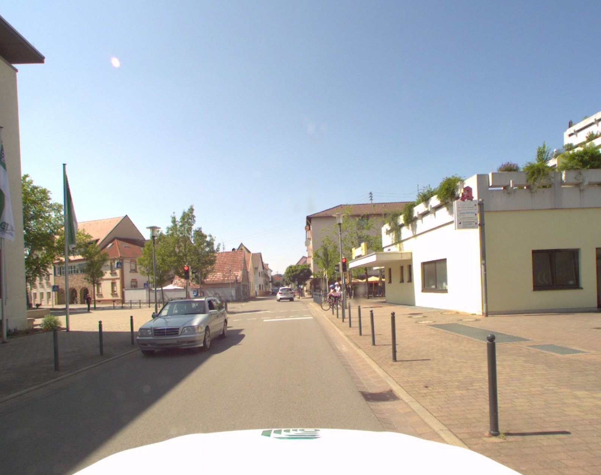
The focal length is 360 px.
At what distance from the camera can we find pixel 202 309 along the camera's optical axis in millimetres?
10895

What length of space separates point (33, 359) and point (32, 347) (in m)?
2.58

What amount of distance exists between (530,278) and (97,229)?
223 feet

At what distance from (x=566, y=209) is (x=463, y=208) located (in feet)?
13.9

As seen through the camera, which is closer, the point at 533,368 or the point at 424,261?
the point at 533,368

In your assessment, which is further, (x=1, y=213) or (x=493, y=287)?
(x=493, y=287)

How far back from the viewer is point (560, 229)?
47.3ft

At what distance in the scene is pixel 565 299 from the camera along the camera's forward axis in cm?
1407

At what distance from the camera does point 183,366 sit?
284 inches

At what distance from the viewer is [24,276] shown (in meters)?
15.1

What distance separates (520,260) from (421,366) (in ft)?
32.6

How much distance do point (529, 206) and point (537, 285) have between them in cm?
299

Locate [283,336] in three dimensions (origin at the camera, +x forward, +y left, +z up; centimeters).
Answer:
(1121, 58, -313)

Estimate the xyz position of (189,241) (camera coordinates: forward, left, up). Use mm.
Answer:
(26340, 8226, -376)

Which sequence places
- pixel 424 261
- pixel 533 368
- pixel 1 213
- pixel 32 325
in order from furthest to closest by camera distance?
pixel 424 261 > pixel 32 325 > pixel 1 213 > pixel 533 368

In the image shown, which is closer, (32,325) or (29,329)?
(29,329)

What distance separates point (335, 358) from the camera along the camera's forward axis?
759cm

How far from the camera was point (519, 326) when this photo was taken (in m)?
10.4

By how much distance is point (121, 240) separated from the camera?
203 ft

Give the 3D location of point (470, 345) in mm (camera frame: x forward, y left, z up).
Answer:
(8055, -3785, -2407)

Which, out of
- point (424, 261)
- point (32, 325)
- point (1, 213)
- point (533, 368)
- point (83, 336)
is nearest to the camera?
point (533, 368)

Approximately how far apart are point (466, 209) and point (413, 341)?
6.75m

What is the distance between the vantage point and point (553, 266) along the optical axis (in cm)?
1434
